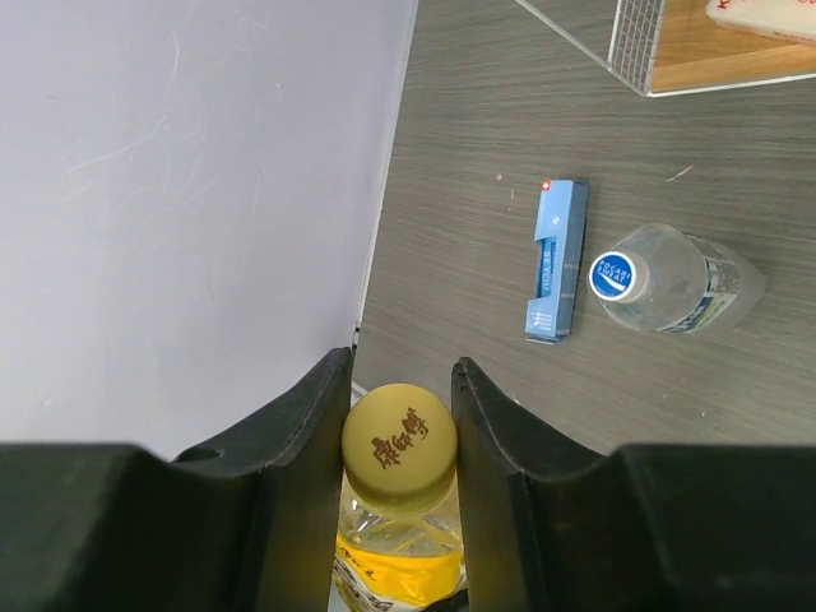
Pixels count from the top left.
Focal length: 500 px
Measured lengthwise in real life, which is shorter, the blue label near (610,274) or the small blue box near (562,204)? Answer in JSON.
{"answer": "blue label"}
Suppose the blue label doesn't move. Would the small blue box near (562,204) have to travel farther from the camera or closer to the camera to reach it? Answer in JSON.
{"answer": "closer"}
The small blue box near (562,204) is staying where it is; to get the bottle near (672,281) there, must it go farther from the camera or closer to it? Answer in JSON.
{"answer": "farther"}
